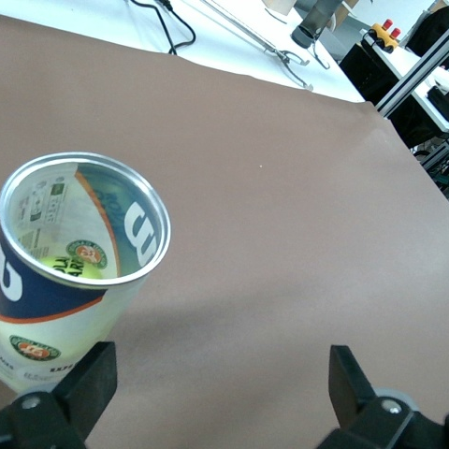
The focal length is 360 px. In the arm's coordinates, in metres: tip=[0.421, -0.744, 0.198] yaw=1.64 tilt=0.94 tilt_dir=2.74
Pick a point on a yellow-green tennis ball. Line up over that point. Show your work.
Yellow-green tennis ball: at (69, 266)
Where the gripper would land: (109, 444)
Offset right in the image ≈ -0.075 m
Offset up in the image ≈ 0.073 m
Image right, in the arm's axes = (cos(yaw), sin(yaw)) = (cos(1.64), sin(1.64)) = (-0.069, 0.998)
Image up, in the arm's axes = (-sin(yaw), cos(yaw)) = (-0.998, -0.069)
Move = offset right × image right + offset up × image up = -0.075 × (-0.069, 0.998) + 0.073 × (-0.998, -0.069) = (-0.068, -0.080) m
Target = tip + move = (0.421, -0.744) + (-0.068, -0.080) = (0.353, -0.824) m
Distance to move = √((-0.068)² + (-0.080)²) = 0.105 m
Lined up to begin with (within 0.02 m)? 0.105 ≥ 0.02, so no
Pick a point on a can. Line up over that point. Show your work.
Can: at (84, 231)
Where the gripper would land: (109, 444)
Offset right in the image ≈ -0.073 m
Offset up in the image ≈ 0.086 m
Image right, in the arm's axes = (cos(yaw), sin(yaw)) = (cos(1.64), sin(1.64)) = (-0.069, 0.998)
Image up, in the arm's axes = (-sin(yaw), cos(yaw)) = (-0.998, -0.069)
Move = offset right × image right + offset up × image up = -0.073 × (-0.069, 0.998) + 0.086 × (-0.998, -0.069) = (-0.081, -0.079) m
Target = tip + move = (0.421, -0.744) + (-0.081, -0.079) = (0.340, -0.823) m
Distance to move = √((-0.081)² + (-0.079)²) = 0.113 m
Lined up to begin with (within 0.02 m)? 0.113 ≥ 0.02, so no
